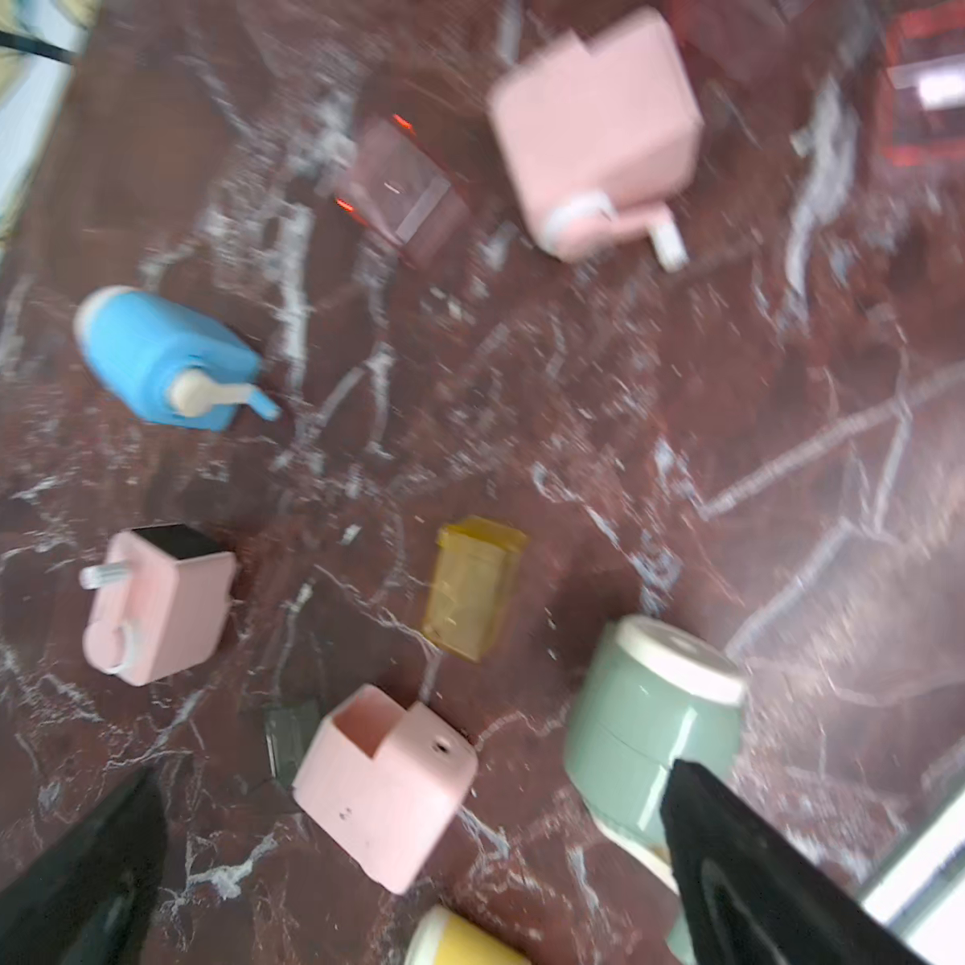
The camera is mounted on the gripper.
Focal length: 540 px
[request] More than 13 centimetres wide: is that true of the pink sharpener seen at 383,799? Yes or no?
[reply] no
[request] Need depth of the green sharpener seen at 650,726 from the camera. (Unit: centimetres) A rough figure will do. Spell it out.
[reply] twenty centimetres
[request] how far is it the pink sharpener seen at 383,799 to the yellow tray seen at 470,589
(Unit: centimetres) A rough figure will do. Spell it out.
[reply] eleven centimetres
